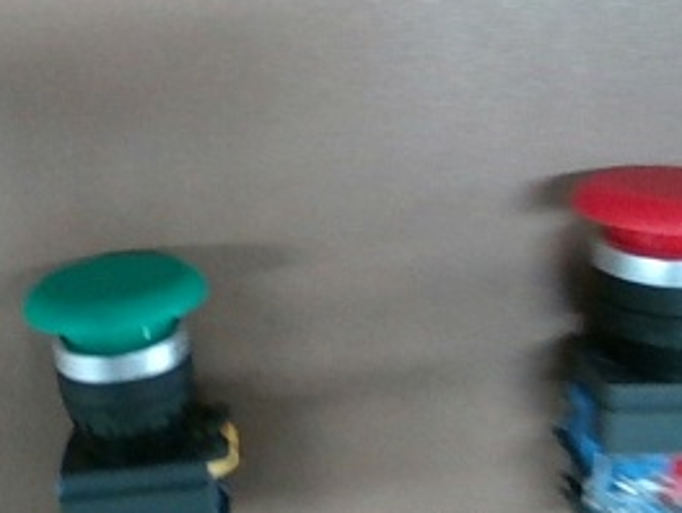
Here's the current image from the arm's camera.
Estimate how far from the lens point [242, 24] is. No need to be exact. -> Close to 0.21 meters.
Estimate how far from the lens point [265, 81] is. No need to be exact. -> Close to 0.22 meters.
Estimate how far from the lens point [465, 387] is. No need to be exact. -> Close to 0.24 meters.
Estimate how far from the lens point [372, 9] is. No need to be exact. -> Close to 0.22 meters.
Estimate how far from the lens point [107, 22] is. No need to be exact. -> Close to 0.21 meters.
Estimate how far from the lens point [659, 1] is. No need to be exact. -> Close to 0.22 meters.
